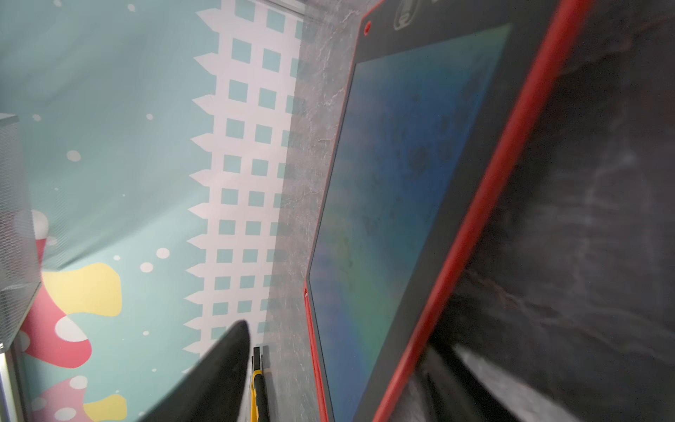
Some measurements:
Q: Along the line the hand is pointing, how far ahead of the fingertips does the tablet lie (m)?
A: Still 0.019 meters.
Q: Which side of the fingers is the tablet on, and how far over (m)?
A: Roughly 0.037 meters right.
